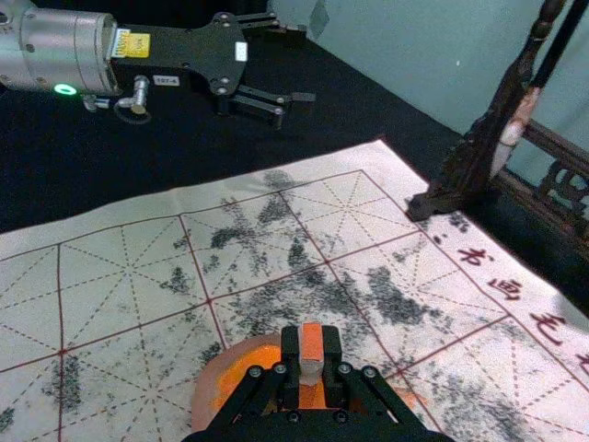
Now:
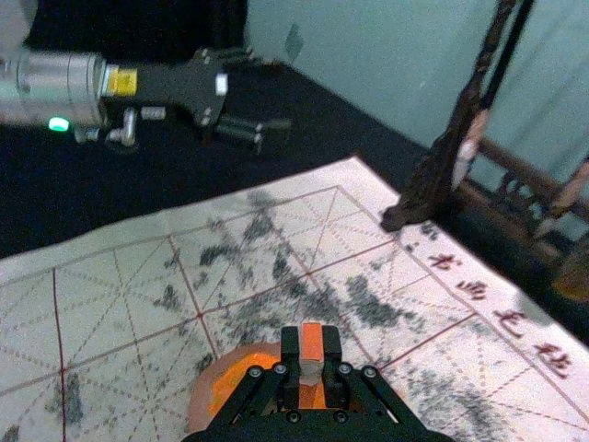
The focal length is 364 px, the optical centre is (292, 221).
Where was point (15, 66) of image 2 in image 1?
[18, 22]
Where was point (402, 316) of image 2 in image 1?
[427, 313]
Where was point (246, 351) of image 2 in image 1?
[256, 342]
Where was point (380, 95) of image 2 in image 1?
[410, 74]
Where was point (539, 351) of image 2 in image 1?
[582, 361]
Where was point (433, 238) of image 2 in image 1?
[463, 230]
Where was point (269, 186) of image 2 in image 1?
[287, 167]
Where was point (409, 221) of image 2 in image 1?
[437, 211]
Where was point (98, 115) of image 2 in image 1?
[108, 80]
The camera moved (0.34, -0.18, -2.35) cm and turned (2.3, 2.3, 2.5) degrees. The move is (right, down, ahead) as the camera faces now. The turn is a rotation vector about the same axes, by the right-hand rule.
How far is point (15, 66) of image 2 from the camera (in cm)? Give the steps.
Match in image 1: (18, 22)
Lens distortion: small
With the camera's turn undone = (18, 22) rotated by (-2.3, -2.3, -2.5) degrees = (-8, 47)
Shift in x = -8 - 15 = -23 px
Pixels from centre = -8 - 292 = -300 px
Depth = (focal length * move right - pixels from centre * move ahead) / shift = (364 * 0.34 - (-300) * (-2.35)) / (-23) = (123.76 - 705) / (-23) = -581.24 / (-23) = 25.3 cm
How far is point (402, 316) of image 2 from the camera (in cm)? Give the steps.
Match in image 1: (427, 313)
Lens distortion: small
With the camera's turn undone = (427, 313) rotated by (-2.3, -2.3, -2.5) degrees = (416, 322)
Shift in x = 416 - 402 = 14 px
Pixels from centre = 416 - 292 = 124 px
Depth = (focal length * move right - pixels from centre * move ahead) / shift = (364 * 0.34 - 124 * (-2.35)) / 14 = (123.76 - (-291.4)) / 14 = 415.16 / 14 = 29.7 cm
